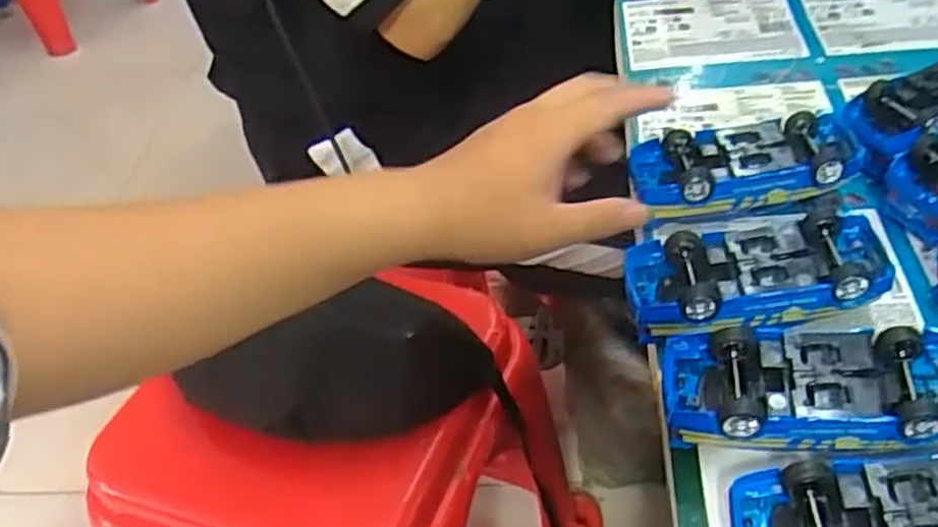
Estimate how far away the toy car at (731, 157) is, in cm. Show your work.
Edge pixels: (630, 180), (857, 148)
Actual size ≈ 14.1 cm
Apparent size = sqrt((857 - 630)^2 + (180 - 148)^2) = 229 px
Focal length ≈ 810 px
Distance from the camera = focal length * actual size / apparent size = 810 * 14.1 / 229 = 49.9 cm
